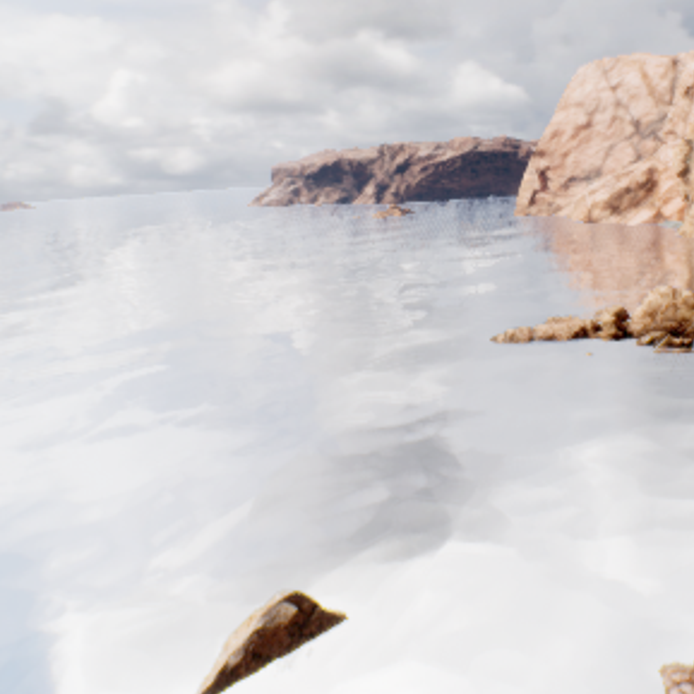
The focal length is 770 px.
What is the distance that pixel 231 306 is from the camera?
63.2 metres

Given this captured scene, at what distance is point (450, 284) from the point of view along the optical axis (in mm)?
64168

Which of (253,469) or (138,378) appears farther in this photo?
(138,378)

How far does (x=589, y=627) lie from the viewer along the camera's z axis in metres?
18.0

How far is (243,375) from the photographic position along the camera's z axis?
42.2m

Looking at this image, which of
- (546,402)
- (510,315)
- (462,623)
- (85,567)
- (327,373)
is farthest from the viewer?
(510,315)

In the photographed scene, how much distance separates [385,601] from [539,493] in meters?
6.83

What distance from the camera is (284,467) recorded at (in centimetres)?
2936

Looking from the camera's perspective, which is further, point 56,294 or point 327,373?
point 56,294

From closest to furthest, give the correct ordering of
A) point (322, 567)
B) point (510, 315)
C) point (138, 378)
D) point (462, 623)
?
1. point (462, 623)
2. point (322, 567)
3. point (138, 378)
4. point (510, 315)

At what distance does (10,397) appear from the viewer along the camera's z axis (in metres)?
42.8

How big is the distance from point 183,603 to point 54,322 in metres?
46.0

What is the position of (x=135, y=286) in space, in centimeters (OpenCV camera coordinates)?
(-1978, -658, 7913)

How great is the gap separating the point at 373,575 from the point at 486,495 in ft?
17.0

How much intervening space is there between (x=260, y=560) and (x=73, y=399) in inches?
839

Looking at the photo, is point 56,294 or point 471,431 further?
point 56,294

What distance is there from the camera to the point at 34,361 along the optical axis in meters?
50.7

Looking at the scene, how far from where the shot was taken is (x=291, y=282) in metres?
73.3

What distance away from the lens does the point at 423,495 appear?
84.1ft

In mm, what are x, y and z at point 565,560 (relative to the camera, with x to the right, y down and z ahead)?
(5799, 5356, 20788)

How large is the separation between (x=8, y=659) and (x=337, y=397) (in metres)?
18.3

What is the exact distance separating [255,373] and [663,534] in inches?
993

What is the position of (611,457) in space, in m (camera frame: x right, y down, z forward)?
(9.16, 3.67, 26.54)
